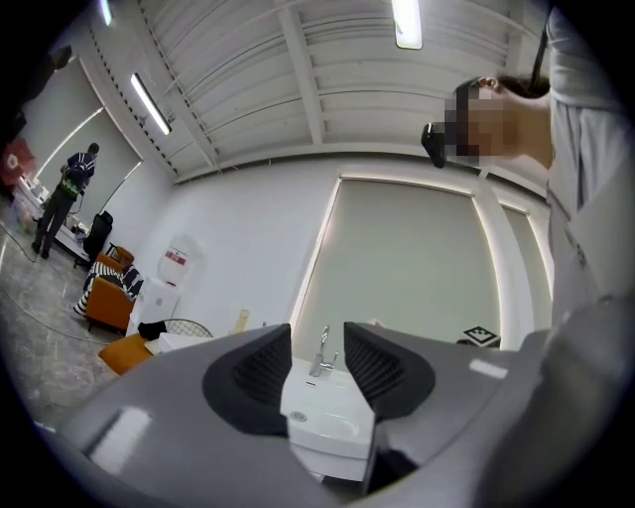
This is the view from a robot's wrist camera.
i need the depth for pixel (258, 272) 102.1 cm
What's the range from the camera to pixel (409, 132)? 116.5 cm
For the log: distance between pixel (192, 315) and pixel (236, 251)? 63.6 cm
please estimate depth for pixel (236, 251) 116.5 cm
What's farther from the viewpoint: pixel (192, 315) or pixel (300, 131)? Pixel (300, 131)
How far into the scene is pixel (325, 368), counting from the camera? 72.5 cm
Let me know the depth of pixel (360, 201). 139.3 cm
